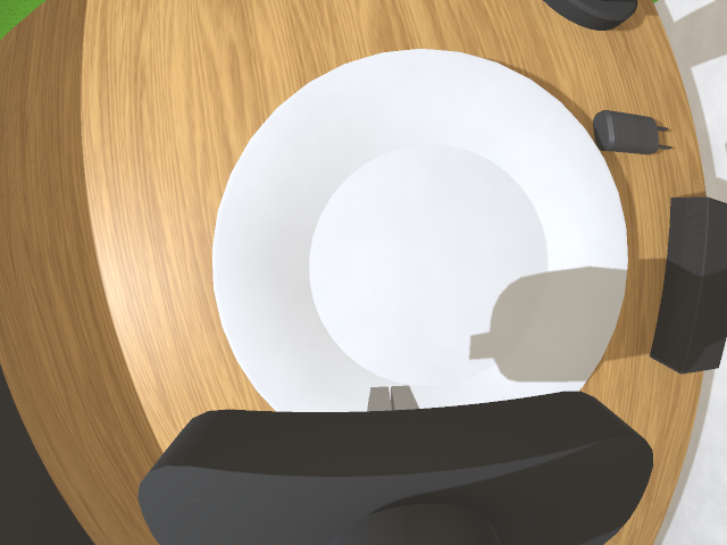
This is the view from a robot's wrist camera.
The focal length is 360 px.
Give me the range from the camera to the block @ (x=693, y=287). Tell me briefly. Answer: Around 161 mm.
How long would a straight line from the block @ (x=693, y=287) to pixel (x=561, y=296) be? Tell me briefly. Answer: Straight line: 99 mm.
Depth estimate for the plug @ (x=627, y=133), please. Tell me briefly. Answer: About 160 mm from the camera.
